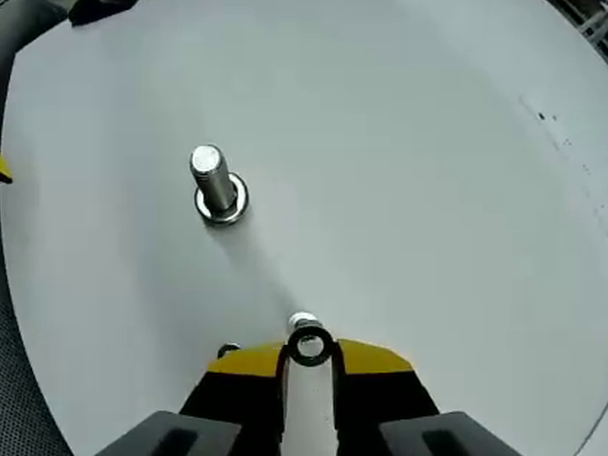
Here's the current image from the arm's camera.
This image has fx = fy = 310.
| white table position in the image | column 426, row 122 |
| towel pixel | can't see any towel |
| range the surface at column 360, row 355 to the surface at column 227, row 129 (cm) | 20 |
